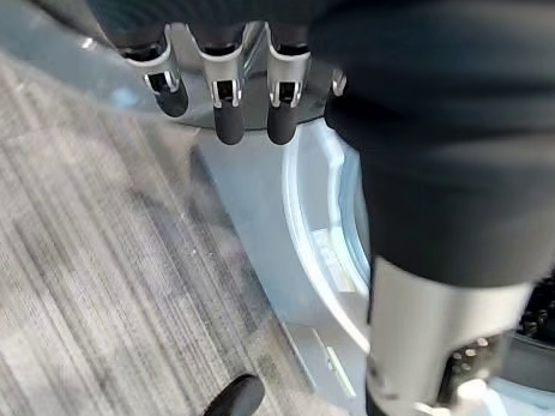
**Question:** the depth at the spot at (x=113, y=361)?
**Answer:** Around 0.562 m.

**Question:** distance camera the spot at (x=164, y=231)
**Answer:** Around 0.631 m.

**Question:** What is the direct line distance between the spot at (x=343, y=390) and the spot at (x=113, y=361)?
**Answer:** Around 0.351 m.

